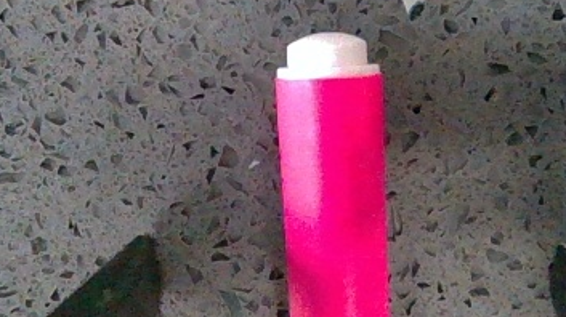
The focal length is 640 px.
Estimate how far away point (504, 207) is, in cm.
10.0
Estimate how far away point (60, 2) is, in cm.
10.0
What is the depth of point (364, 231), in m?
0.090
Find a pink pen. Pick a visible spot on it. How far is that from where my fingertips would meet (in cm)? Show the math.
Where the fingertips would meet: pixel (342, 258), depth ~ 10.0 cm
Pink pen: pixel (329, 90), depth ~ 8.7 cm
Forward = object depth - fingertip depth = 8.7 - 10.0 = -1.3 cm
Right of the fingertips ~ -0.3 cm
Down from the fingertips ~ -2.6 cm
Total distance = sqrt(forward**2 + right**2 + down**2) = sqrt((-1.3)**2 + (-0.3)**2 + (-2.6)**2) = 2.9 cm
